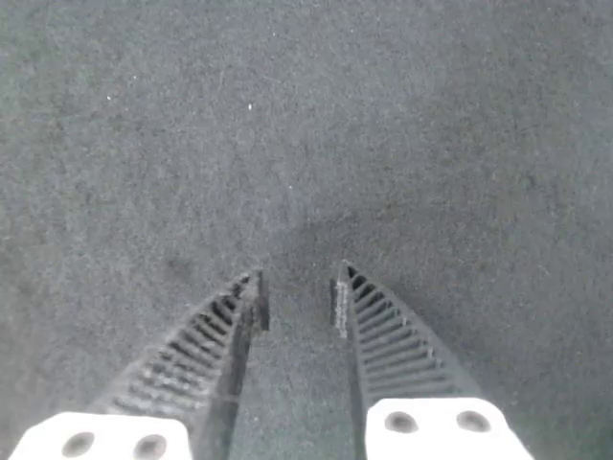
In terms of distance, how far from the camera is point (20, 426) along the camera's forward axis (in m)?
0.145

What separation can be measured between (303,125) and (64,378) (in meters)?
0.118

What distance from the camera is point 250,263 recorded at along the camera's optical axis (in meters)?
0.149

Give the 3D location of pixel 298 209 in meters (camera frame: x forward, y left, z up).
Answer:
(0.150, 0.001, 0.005)

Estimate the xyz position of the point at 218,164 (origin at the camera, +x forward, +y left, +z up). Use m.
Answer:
(0.151, 0.028, 0.021)

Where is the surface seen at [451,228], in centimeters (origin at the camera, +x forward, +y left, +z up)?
(15.0, -5.2, -0.2)

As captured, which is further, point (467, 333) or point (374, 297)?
point (467, 333)

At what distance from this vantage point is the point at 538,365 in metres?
0.148

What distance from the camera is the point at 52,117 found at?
0.495ft

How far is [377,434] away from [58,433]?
5.3cm

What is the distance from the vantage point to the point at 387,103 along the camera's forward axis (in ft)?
0.500

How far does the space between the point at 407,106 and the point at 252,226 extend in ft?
0.224

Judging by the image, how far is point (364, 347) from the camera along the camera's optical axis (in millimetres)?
101

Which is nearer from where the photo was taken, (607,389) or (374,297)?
(374,297)

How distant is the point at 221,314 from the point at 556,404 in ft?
0.393

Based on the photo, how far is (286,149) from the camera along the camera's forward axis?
151 millimetres

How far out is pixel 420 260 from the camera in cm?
14.9

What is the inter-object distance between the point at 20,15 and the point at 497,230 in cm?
18.2

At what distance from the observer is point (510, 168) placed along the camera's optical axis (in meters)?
0.151

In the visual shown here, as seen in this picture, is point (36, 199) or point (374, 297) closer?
point (374, 297)

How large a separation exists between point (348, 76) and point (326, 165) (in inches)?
1.28
